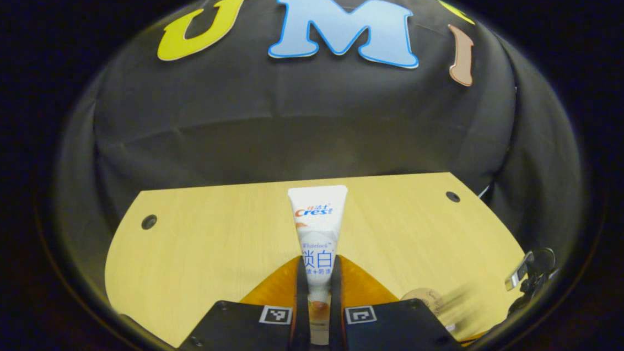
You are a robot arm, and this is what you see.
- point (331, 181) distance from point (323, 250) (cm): 43.8
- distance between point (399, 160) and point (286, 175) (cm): 38.9
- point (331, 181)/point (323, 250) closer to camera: point (323, 250)
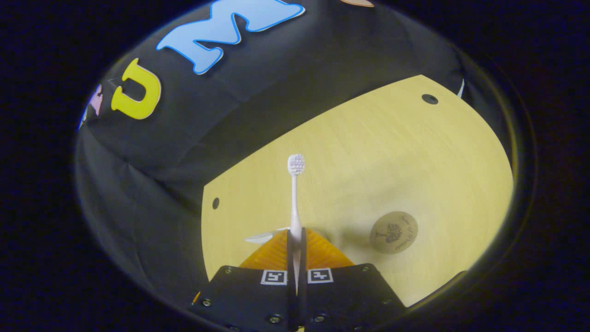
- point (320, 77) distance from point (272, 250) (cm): 46.4
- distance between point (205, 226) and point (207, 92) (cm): 63.6
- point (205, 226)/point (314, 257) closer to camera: point (314, 257)
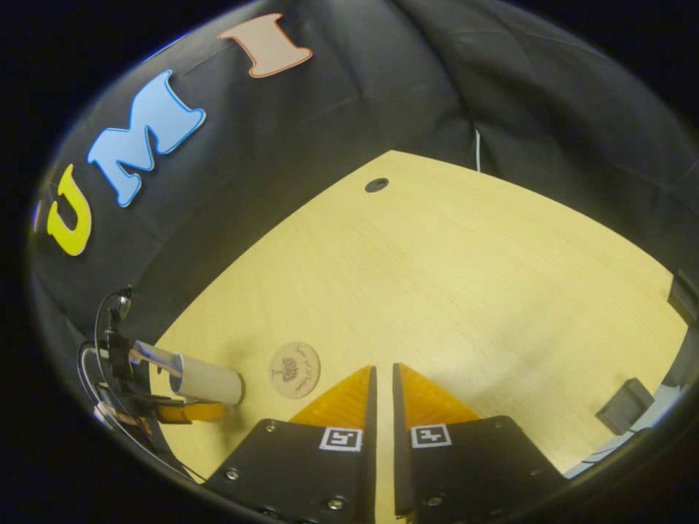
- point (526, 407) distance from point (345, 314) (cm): 24.4
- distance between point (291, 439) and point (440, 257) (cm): 27.7
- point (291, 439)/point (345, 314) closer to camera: point (291, 439)
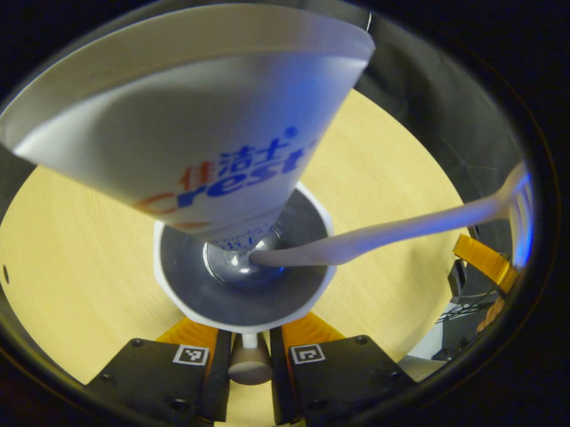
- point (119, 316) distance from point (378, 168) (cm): 60.9
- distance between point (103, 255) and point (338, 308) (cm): 41.5
